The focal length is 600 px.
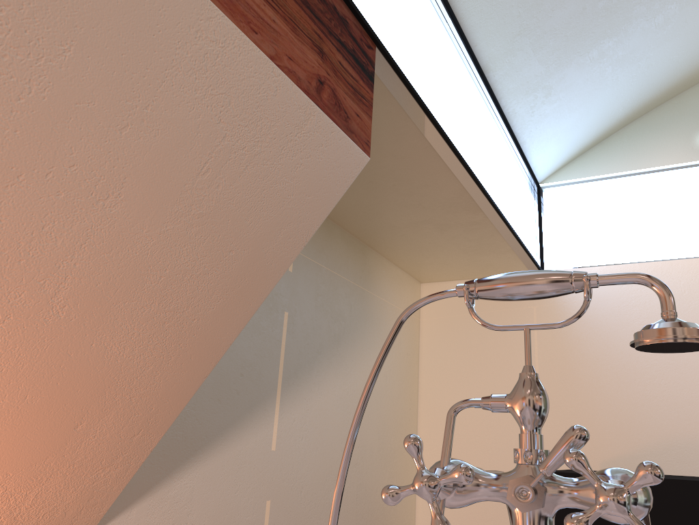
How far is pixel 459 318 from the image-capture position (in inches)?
154

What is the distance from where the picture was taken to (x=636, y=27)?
3046 millimetres

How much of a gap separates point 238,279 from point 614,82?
280cm

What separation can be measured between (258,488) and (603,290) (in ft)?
7.63

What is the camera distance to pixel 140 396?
58.2 inches

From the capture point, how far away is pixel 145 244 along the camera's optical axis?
4.04 feet

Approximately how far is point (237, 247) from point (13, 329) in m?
0.50

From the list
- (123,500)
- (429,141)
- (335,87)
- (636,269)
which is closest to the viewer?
(335,87)

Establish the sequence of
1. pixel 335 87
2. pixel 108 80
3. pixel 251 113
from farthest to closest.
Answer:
pixel 335 87, pixel 251 113, pixel 108 80

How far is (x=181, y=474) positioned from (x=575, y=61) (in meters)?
2.68

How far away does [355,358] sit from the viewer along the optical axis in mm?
3144

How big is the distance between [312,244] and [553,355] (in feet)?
5.47

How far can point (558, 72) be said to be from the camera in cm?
308

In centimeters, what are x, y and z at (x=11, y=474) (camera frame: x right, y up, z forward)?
(-74, -41, 133)

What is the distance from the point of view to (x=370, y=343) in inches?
131

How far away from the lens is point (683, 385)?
3218 millimetres

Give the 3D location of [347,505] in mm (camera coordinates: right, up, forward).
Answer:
(-8, -1070, 2963)

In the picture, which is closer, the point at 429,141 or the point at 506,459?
the point at 429,141

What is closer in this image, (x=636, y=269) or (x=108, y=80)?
(x=108, y=80)

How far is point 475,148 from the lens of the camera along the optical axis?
2747mm

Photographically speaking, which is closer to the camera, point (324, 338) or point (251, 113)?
point (251, 113)

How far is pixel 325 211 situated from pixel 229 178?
1.14 feet

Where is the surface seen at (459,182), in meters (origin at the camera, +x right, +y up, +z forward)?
(0.46, 0.44, 2.55)
